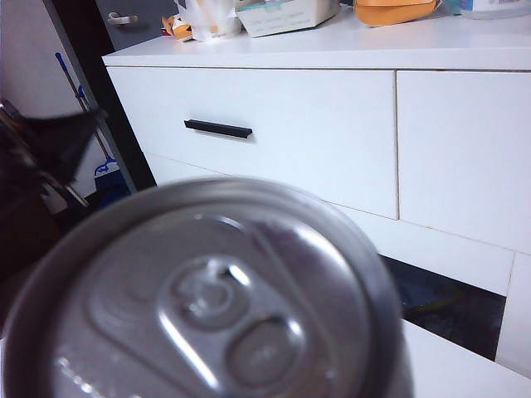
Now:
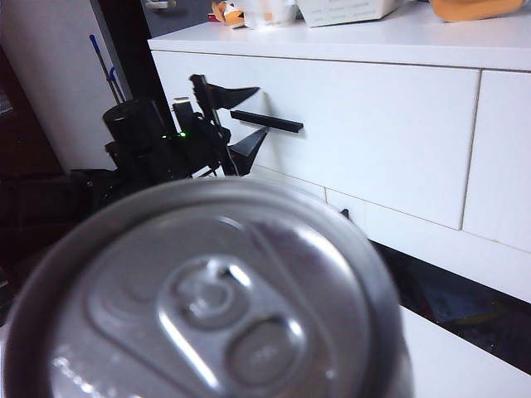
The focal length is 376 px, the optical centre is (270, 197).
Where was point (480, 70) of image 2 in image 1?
[396, 70]
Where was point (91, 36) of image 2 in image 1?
[57, 54]
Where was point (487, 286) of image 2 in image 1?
[429, 271]
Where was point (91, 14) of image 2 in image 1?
[56, 32]
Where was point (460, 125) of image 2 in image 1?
[385, 122]
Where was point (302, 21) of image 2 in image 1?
[245, 32]
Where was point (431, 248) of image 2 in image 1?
[377, 239]
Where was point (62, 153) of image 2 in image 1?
hidden
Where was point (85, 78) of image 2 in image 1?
[53, 96]
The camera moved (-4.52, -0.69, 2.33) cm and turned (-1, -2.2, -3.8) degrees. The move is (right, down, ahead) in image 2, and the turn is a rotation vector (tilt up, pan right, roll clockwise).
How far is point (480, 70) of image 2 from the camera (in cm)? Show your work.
Match in image 1: (396, 70)
Lens distortion: small
Corrected for the turn = (396, 70) rotated by (1, 2.2, 3.8) degrees = (422, 70)
Disparity in x = 422 - 480 = -58 px
Pixels from centre = 422 - 270 = 152 px
Depth = (focal length * move right - pixels from centre * move ahead) / disparity = (376 * (-4.52) - 152 * 2.33) / (-58) = (-1699.52 - 354.16) / (-58) = -2053.68 / (-58) = 35.4 cm
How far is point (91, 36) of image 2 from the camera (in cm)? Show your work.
Match in image 1: (57, 54)
Lens distortion: small
Corrected for the turn = (57, 54) rotated by (1, 2.2, 3.8) degrees = (84, 36)
Disparity in x = 84 - 91 = -7 px, too small to triangulate
Estimated depth ≈ 187.3 cm
